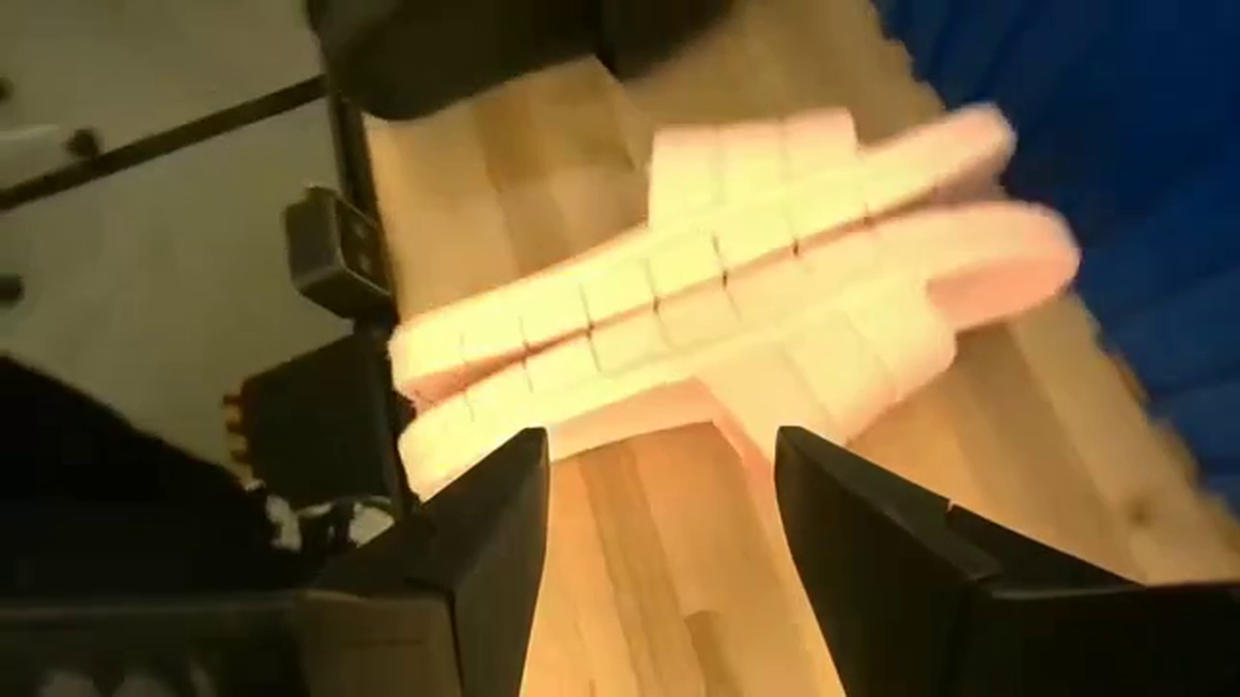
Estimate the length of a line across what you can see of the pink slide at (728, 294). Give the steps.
Physical size ~ 23.0 cm
Edge pixels: (393, 337), (1076, 251)
Size in the image = sqrt((1076 - 393)**2 + (337 - 251)**2) = 688 px
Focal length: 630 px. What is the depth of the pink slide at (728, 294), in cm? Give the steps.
Distance = focal length * physical size / size in the image = 630 * 23.0 / 688 = 21.1 cm
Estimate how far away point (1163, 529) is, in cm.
24.7
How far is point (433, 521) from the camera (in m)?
0.070
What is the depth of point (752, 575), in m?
0.262
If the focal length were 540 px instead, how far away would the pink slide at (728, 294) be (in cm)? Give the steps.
Distance = focal length * physical size / size in the image = 540 * 23.0 / 688 = 18.1 cm
